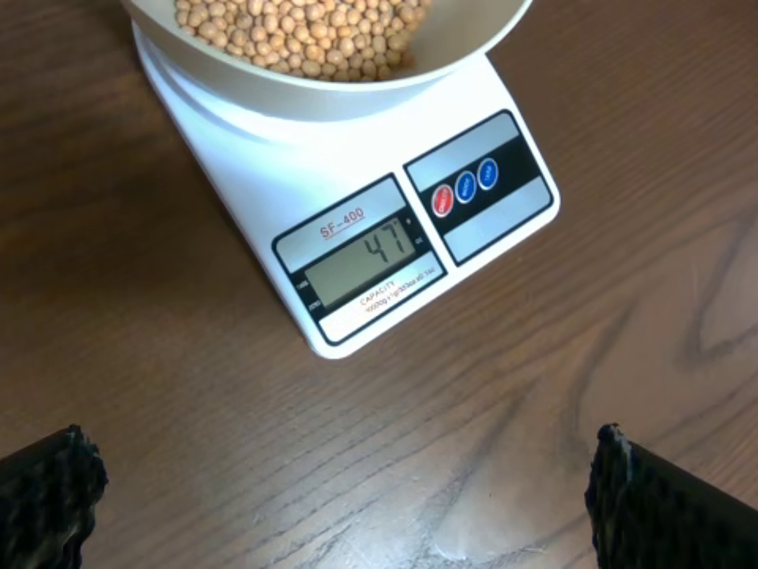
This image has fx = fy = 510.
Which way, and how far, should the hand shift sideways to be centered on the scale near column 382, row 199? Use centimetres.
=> Right by 1.6 centimetres.
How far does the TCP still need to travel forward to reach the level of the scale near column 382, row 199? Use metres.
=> About 0.161 metres.
